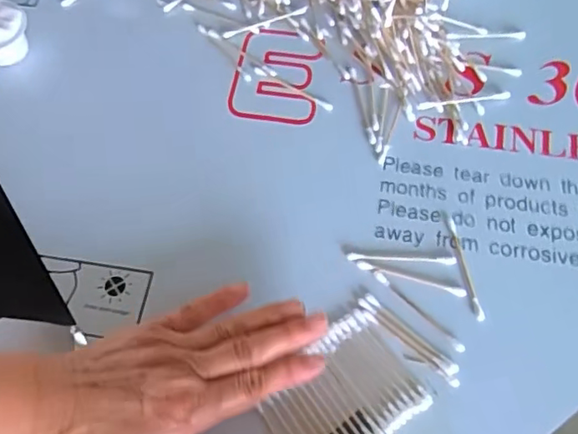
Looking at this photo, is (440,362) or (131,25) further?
(131,25)

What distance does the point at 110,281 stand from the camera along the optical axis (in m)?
0.389

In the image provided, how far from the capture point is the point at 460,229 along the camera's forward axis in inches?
15.73

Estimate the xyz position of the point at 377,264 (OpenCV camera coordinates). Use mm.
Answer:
(61, 33, 388)

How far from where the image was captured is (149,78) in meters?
0.488

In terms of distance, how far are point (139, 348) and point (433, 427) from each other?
0.183 meters

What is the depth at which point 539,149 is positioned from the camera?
42.3 centimetres

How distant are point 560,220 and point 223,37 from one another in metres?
0.300

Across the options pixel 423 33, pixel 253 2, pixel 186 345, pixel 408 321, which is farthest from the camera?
pixel 253 2

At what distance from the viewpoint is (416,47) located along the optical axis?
45.5 centimetres

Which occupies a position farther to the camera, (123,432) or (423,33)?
(423,33)

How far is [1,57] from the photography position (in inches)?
18.29

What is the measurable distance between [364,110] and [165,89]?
0.562 feet

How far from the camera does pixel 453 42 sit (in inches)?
17.56

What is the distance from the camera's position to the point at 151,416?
0.302 metres

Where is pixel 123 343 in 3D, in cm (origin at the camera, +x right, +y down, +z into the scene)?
(-9.8, 7.5, 33.5)

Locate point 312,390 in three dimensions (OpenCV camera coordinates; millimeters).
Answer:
(15, 108, 351)

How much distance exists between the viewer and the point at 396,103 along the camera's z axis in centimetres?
44.0

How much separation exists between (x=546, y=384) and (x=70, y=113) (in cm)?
42.2

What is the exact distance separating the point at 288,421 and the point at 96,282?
161mm

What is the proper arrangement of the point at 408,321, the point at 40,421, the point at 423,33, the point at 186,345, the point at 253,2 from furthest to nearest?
the point at 253,2 > the point at 423,33 > the point at 408,321 > the point at 186,345 > the point at 40,421

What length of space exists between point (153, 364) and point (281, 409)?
8.4 centimetres

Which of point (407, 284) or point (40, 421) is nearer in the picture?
point (40, 421)
